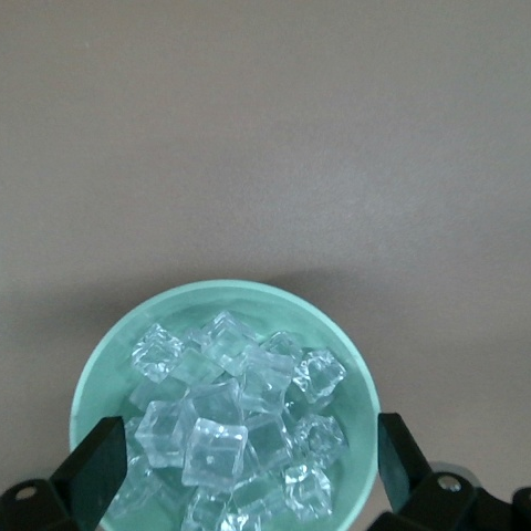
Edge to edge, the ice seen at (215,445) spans 1.1 inches.
